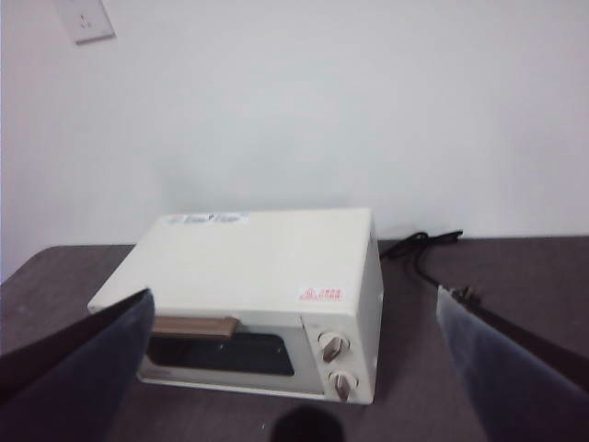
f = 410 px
Query: Is distance camera to the oven at column 259, row 259 smaller than 90 cm?
Result: yep
Query: Is distance camera to point column 232, row 60 smaller than 36 cm?
Result: nope
Query: Is distance camera to point column 337, row 105 smaller than 40 cm?
Result: nope
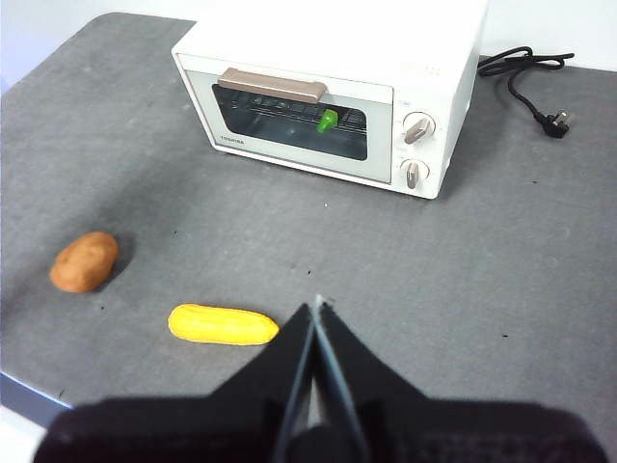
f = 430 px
Query: Is distance camera to the eggplant at column 327, row 121 smaller than 27 cm?
Result: nope
Query: Is distance camera to point column 541, row 356 smaller than 90 cm?
Result: yep
Query: Is distance camera to the oven at column 329, row 87 smaller than 20 cm?
Result: nope
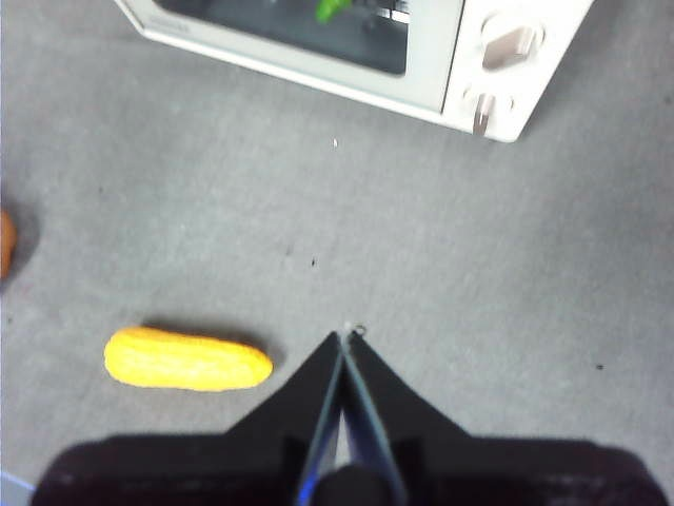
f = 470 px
Query: Is distance camera to the corn at column 187, row 358 smaller than 87 cm?
Result: yep
Query: Is distance camera to point column 629, row 325 smaller than 60 cm?
Result: yep
Query: Is distance camera to the oven at column 421, row 42 smaller than 47 cm?
Result: yep
